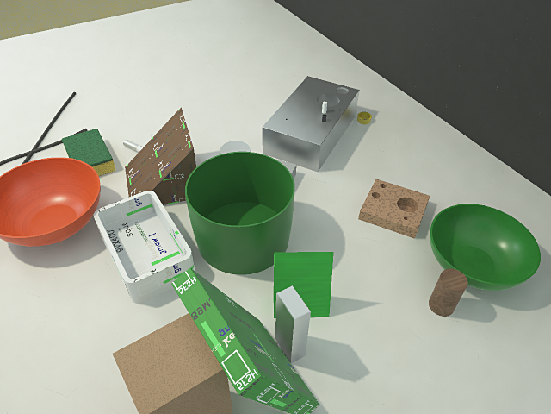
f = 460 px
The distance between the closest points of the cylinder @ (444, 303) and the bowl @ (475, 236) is 7 mm.
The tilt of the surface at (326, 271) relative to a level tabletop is 70 deg.
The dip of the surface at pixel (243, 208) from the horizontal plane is 0 deg.
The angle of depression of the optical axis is 46 deg.
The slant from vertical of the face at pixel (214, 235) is 1 deg.
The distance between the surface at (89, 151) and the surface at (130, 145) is 80 mm.
